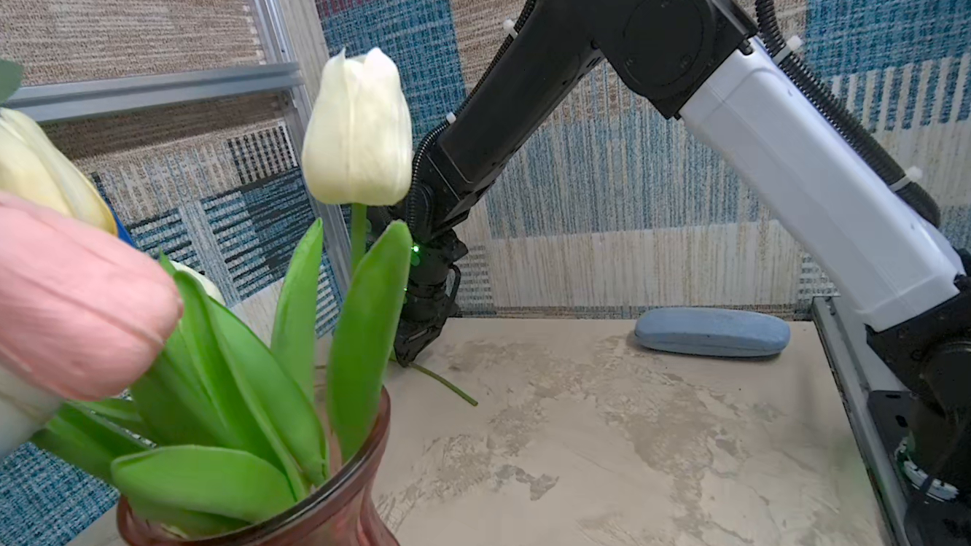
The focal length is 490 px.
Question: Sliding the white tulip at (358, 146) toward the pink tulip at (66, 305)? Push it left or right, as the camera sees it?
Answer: left

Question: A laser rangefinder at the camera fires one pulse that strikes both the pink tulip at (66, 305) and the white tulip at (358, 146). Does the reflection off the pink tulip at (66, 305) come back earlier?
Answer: yes

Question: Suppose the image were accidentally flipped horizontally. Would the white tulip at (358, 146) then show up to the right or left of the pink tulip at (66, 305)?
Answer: left

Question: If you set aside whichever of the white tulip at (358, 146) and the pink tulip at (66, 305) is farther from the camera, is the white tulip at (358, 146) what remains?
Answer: no

